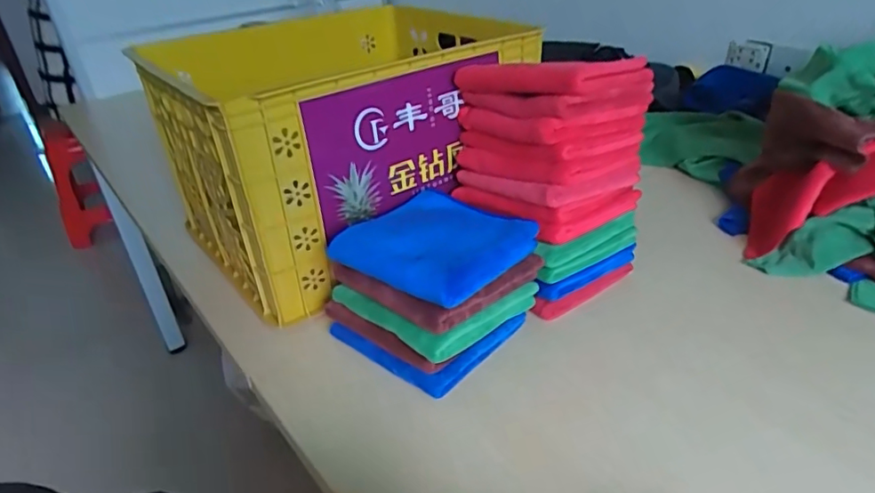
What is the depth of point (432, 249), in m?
0.60
